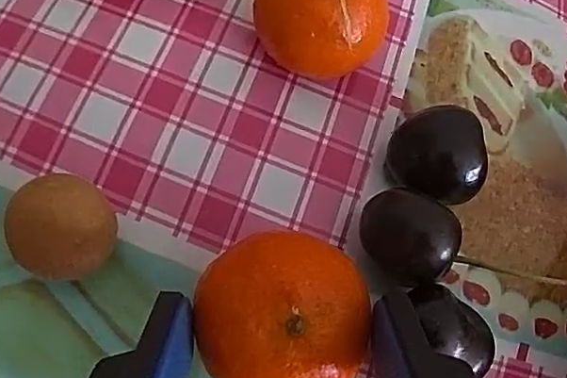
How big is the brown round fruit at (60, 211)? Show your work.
Actual size ≈ 2.4 cm
Edges: (60, 173), (60, 279)
Size in the image = 279 − 173 = 106 px
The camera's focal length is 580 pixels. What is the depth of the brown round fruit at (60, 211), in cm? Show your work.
Depth = focal length × actual size / size in the image = 580 × 2.4 / 106 = 13.1 cm
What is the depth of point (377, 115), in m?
0.170
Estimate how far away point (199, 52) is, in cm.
16.7
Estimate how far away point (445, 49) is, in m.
0.182
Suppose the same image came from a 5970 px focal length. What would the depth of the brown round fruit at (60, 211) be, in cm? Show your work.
Depth = focal length × actual size / size in the image = 5970 × 2.4 / 106 = 135.2 cm
